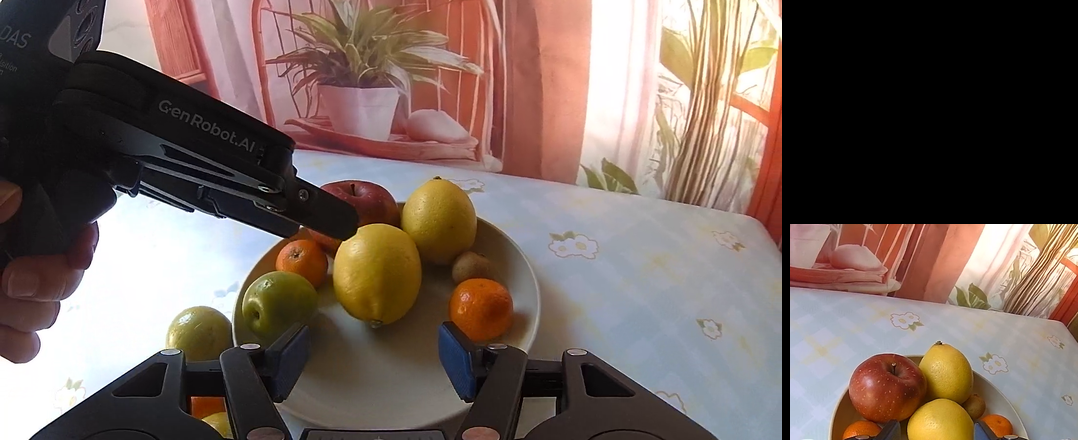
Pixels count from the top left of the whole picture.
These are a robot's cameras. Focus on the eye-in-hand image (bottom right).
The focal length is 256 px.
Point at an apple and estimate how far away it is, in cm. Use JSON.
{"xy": [886, 387], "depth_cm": 18.3}
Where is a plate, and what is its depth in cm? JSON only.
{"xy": [1002, 404], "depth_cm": 26.5}
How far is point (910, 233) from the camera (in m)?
0.36
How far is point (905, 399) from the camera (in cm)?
19.0
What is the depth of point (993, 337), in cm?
38.2
